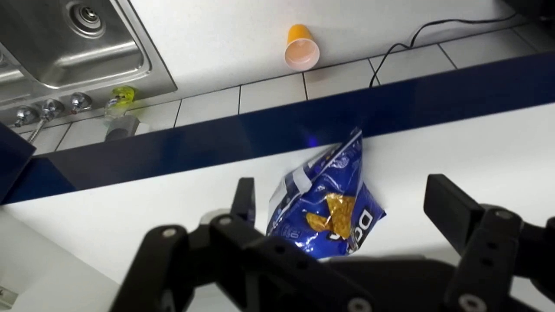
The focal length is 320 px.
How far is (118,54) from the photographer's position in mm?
1026

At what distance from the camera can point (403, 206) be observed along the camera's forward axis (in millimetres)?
373

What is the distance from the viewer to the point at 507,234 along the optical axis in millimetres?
100

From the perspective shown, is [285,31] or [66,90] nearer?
[285,31]

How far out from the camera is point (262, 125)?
33.4 centimetres

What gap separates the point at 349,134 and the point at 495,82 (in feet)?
0.493

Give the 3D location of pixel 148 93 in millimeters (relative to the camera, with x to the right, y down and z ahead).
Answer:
(-427, -191, 1022)

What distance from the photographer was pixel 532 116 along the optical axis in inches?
11.01

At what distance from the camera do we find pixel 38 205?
342 mm

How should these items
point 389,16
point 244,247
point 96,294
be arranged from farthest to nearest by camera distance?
point 389,16, point 96,294, point 244,247

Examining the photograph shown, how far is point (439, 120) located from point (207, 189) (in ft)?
0.772

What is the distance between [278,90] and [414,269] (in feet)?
2.985

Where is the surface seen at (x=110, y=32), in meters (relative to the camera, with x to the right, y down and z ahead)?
(-0.531, -0.376, 0.990)

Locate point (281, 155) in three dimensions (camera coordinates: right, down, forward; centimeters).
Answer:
(0.1, 0.3, 30.1)

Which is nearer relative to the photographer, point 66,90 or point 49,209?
point 49,209

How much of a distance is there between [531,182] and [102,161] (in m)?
0.475

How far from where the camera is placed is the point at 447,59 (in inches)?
34.89

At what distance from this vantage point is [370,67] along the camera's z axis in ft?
3.086

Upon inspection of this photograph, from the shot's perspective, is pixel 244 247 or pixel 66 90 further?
pixel 66 90

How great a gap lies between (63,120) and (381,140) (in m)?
1.163

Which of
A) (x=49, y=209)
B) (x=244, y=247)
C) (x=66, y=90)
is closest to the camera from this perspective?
(x=244, y=247)

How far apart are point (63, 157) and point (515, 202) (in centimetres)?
53.6

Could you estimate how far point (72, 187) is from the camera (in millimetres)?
333
